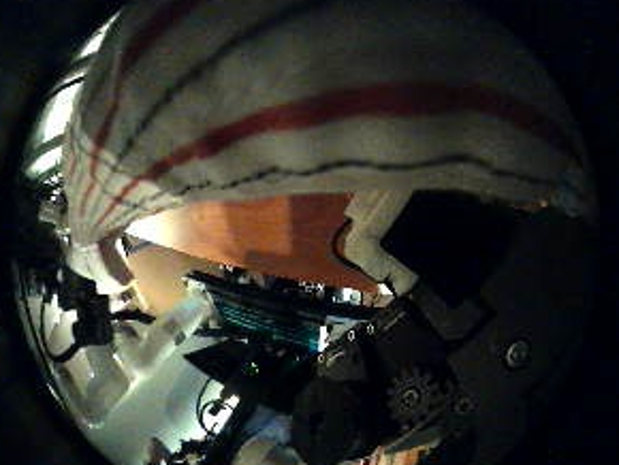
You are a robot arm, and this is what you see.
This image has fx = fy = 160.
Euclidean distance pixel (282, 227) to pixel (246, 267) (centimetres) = 10
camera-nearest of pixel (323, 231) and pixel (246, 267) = pixel (323, 231)
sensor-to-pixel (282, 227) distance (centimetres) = 20
